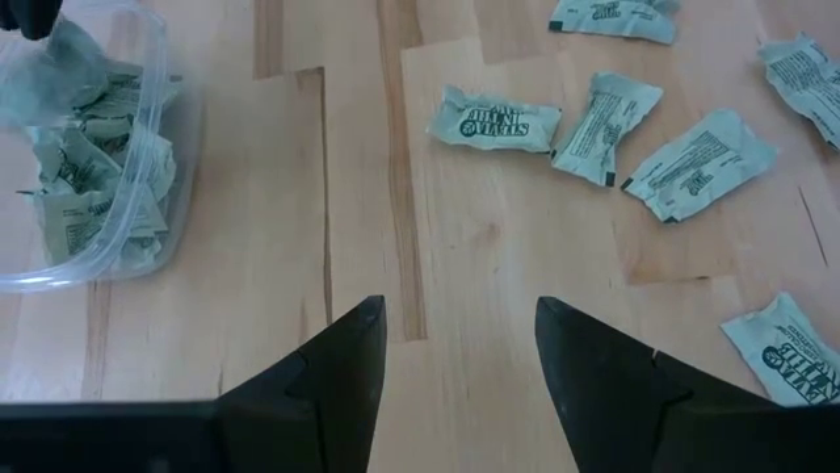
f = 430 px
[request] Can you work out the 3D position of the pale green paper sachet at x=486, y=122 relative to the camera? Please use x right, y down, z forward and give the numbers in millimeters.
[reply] (30, -57, 205)
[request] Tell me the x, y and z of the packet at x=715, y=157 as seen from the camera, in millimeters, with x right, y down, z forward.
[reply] (128, -37, 185)
